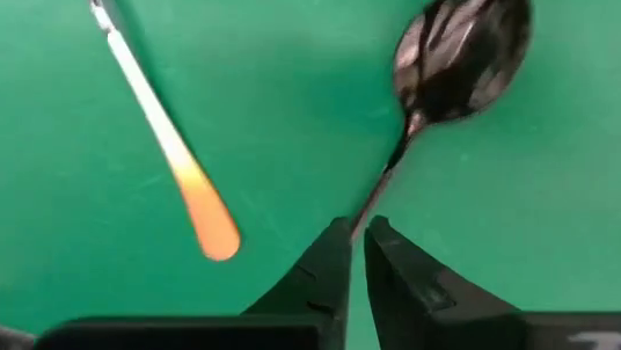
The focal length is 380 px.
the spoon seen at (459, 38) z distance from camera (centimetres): 13.1
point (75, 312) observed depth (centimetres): 28.0
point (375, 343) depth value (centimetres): 22.1
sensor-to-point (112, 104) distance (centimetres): 19.4
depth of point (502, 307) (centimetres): 5.6
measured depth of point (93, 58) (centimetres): 18.5
